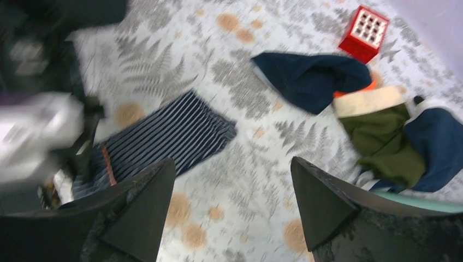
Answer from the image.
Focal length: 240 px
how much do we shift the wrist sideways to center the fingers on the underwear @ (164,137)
My estimate is 0.097 m left.
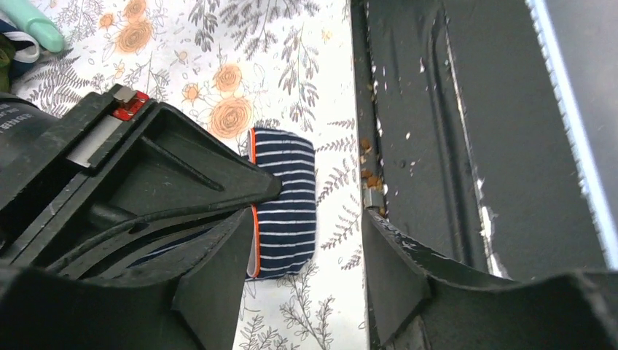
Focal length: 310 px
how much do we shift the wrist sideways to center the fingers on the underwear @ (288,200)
My estimate is 0.012 m left.
